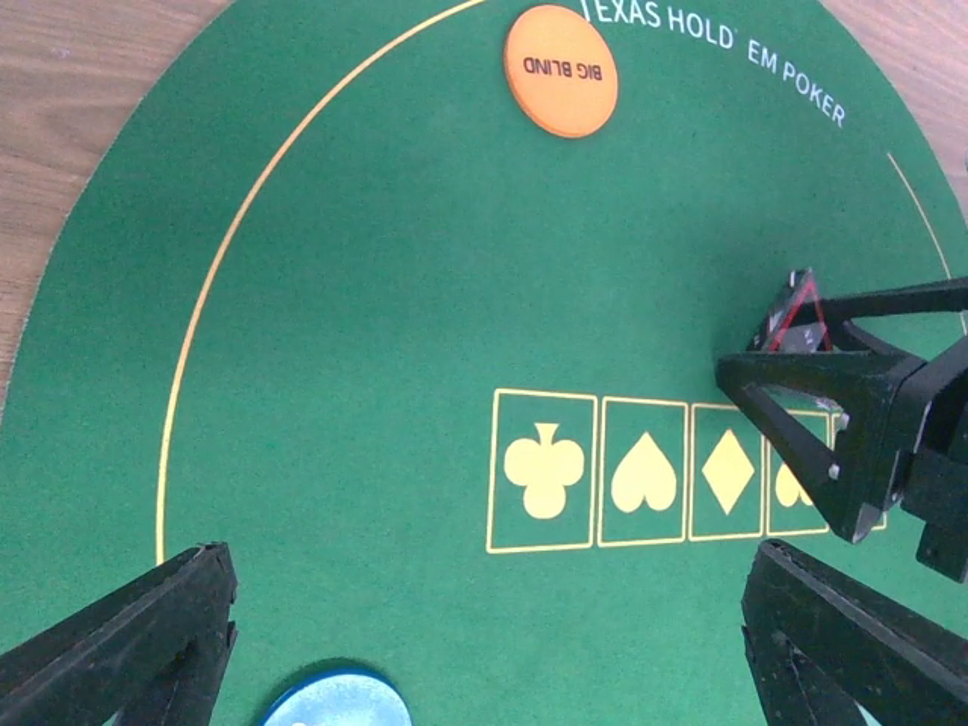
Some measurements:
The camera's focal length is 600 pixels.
**Viewed in portrait after a clockwise quarter-turn, does the blue disc near column 338, row 696 lie toward the bottom or top?**
Top.

**Would taping a card over the right half of the image leave the blue disc near column 338, row 696 mostly uncovered?**
Yes.

